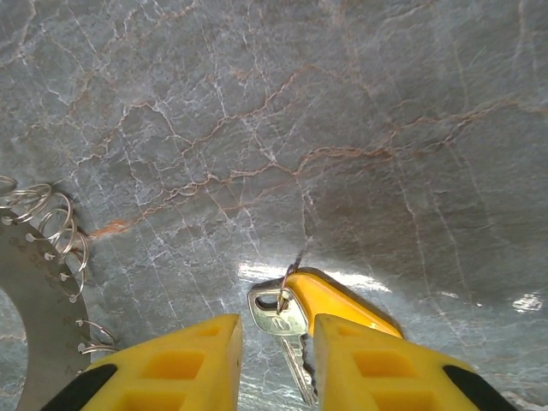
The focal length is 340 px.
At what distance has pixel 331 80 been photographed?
0.332 feet

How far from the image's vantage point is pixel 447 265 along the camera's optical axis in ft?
0.335

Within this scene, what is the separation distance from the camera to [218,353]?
6.8cm

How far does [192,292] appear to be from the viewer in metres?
0.141

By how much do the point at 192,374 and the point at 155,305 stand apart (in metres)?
0.088

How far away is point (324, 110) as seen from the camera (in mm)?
104

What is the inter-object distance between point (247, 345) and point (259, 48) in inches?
4.42

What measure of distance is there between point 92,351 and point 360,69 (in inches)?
7.03

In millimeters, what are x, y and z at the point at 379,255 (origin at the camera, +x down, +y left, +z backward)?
(17, -33, -109)

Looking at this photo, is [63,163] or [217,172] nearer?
[217,172]

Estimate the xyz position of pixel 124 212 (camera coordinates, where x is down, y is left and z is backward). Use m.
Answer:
(0.004, 0.066, -0.144)

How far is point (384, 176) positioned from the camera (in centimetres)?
10.3

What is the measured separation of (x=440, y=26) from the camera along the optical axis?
3.48 inches

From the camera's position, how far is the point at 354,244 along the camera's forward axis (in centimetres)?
11.1

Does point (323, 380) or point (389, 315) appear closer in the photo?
point (323, 380)

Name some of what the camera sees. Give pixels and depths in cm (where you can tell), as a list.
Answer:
- yellow key [278,312]: 12.5 cm
- flat toothed keyring [30,300]

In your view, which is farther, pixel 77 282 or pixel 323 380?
pixel 77 282

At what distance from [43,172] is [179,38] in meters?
0.096
